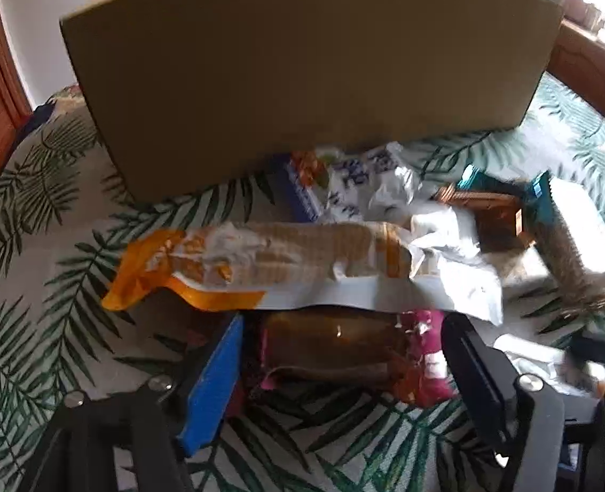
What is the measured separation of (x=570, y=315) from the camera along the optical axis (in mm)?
131

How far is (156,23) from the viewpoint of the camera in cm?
10.3

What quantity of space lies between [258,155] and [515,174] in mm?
177

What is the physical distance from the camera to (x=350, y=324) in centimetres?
10.6

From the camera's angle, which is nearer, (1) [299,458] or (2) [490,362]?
(2) [490,362]

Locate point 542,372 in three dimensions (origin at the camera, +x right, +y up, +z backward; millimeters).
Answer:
(110, -62, -116)

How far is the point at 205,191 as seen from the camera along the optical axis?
0.632 feet

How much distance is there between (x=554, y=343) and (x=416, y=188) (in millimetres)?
114

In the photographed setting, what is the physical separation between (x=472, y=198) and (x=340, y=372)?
118 millimetres

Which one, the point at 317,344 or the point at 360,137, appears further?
the point at 360,137

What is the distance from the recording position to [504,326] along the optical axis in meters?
0.133

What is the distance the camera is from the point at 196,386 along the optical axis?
7.8cm

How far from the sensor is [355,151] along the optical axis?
20.5cm

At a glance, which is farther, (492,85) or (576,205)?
(492,85)

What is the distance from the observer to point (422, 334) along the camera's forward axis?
10.5 centimetres

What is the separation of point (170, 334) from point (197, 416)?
0.076m

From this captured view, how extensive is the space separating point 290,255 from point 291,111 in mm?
87

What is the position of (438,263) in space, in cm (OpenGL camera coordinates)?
(4.7, -0.7, -10.8)

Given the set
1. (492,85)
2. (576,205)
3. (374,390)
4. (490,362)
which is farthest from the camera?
(492,85)

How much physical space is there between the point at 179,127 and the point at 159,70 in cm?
3.5

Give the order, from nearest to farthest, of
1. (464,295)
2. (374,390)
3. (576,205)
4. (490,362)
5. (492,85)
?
(490,362) < (464,295) < (374,390) < (576,205) < (492,85)

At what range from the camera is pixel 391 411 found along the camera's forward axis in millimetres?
118

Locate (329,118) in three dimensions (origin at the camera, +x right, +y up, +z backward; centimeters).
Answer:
(1.4, 7.2, -17.6)
